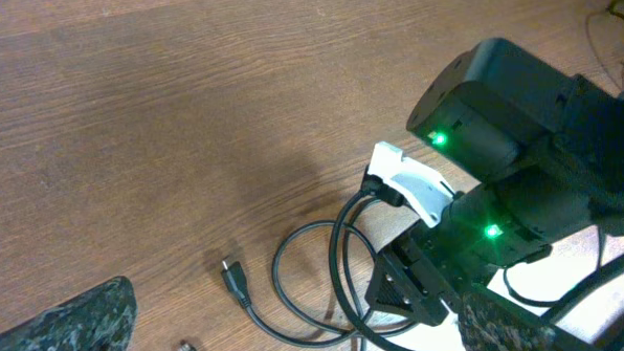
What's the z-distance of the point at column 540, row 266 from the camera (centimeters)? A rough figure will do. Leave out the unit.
45
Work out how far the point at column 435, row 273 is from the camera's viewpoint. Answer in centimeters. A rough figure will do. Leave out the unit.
24
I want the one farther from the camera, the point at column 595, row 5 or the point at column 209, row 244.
point at column 595, row 5
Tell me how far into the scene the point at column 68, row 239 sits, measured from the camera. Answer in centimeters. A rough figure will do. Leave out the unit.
29
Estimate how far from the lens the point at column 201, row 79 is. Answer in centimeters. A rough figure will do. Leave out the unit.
36
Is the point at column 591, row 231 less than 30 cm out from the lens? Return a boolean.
false
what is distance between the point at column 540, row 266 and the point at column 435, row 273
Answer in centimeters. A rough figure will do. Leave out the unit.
30
